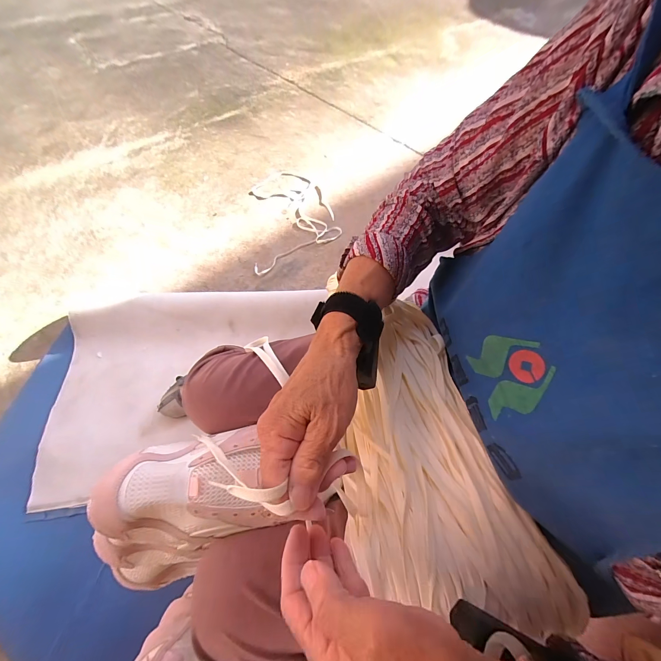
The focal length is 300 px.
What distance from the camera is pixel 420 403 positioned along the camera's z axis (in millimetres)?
308

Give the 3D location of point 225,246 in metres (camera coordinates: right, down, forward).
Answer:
(-0.379, -0.301, 1.076)

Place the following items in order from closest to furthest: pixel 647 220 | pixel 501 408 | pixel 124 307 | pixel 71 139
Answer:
pixel 647 220, pixel 501 408, pixel 124 307, pixel 71 139

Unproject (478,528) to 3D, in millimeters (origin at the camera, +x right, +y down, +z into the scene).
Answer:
(125, 167, 252)

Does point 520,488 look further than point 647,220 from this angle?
Yes

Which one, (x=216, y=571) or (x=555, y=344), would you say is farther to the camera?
(x=216, y=571)

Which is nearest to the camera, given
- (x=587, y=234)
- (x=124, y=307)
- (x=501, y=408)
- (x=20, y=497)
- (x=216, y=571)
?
(x=587, y=234)

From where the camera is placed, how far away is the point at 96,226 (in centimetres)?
120.3

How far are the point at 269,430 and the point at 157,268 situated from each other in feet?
3.45

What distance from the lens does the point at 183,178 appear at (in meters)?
1.36

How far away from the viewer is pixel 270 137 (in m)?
1.56

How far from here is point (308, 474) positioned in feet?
0.64

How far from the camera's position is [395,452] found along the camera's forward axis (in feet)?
0.96

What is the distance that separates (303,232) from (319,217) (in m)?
0.10

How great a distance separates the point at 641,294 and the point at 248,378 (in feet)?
1.03

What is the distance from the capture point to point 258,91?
199.3 centimetres

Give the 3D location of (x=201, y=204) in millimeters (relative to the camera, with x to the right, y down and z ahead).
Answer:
(-532, -521, 1232)

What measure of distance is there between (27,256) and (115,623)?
125.9 centimetres

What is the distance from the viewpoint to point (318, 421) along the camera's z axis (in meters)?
0.20

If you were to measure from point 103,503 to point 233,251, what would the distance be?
91.9cm

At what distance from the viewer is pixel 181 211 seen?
1.21 meters

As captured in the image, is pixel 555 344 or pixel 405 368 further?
pixel 405 368

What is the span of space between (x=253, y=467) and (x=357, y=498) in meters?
0.10
